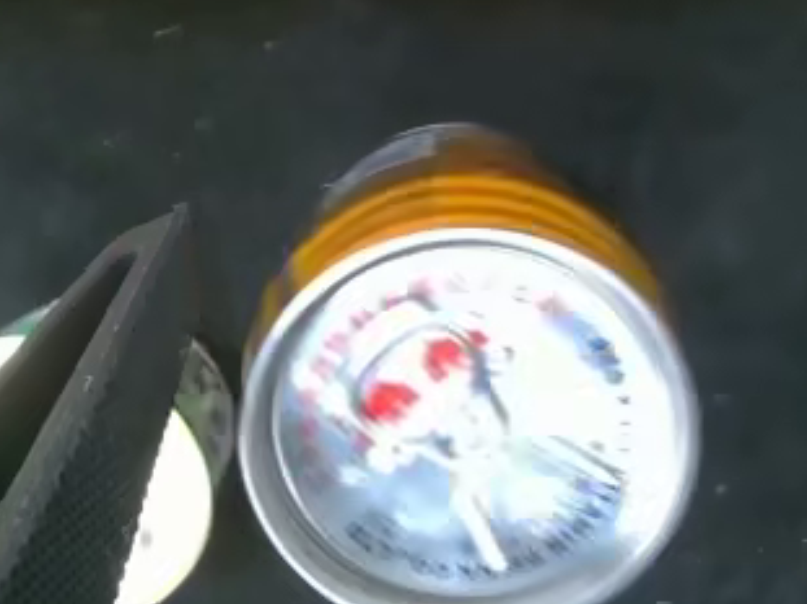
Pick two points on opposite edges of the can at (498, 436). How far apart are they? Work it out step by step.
True span ≈ 6.3 cm
Edge pixels: (291, 257), (646, 564)
Apparent span = sqrt((646 - 291)^2 + (564 - 257)^2) = 469 px
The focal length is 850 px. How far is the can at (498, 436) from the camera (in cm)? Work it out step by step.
Distance from the camera = focal length * true span / apparent span = 850 * 6.3 / 469 = 11.4 cm
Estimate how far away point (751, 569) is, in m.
0.215
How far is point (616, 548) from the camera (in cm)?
11.5
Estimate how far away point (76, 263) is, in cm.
19.3
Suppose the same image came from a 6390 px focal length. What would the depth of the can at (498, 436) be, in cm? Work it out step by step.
Distance from the camera = focal length * true span / apparent span = 6390 * 6.3 / 469 = 85.8 cm
